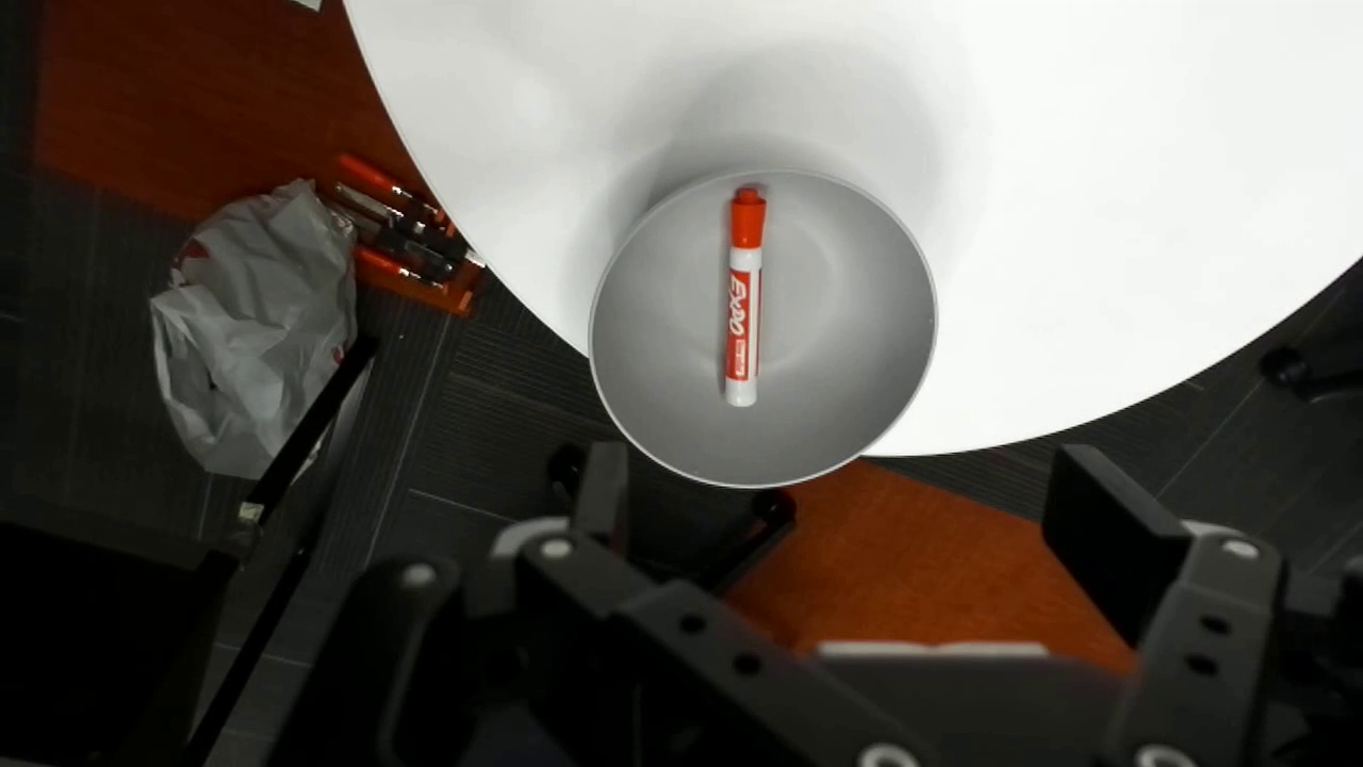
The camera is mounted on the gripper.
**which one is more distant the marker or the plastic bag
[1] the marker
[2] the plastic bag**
[2] the plastic bag

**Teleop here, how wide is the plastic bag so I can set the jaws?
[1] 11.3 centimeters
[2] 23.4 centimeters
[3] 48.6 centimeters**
[2] 23.4 centimeters

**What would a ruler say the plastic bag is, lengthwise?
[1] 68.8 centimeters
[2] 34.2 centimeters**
[2] 34.2 centimeters

